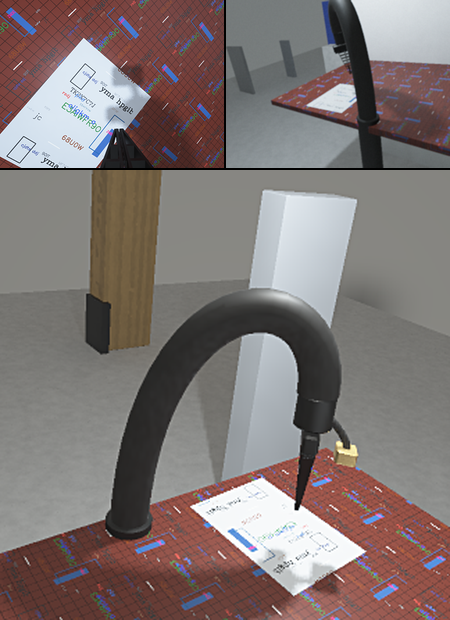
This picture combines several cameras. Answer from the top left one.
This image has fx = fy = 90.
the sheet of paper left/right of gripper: left
